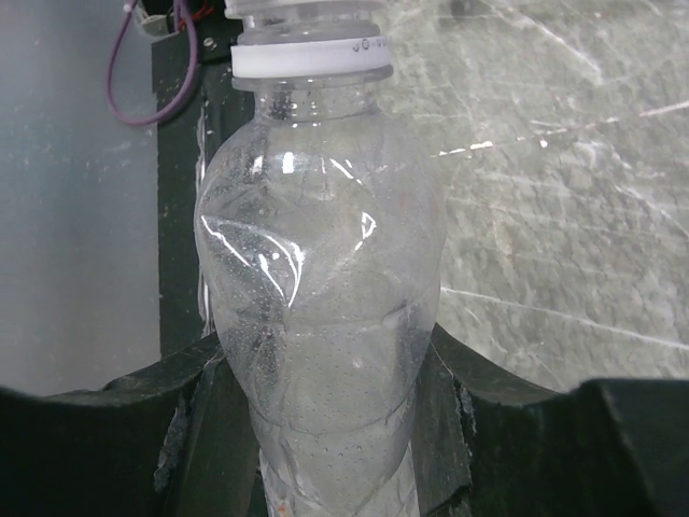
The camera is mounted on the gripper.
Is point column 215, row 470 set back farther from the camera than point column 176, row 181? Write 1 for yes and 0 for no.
0
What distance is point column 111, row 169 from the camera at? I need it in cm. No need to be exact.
The range from the camera to point column 111, row 169 is 46 centimetres.
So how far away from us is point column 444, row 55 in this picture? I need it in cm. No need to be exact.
The distance between the lens and point column 444, row 55 is 39 centimetres.
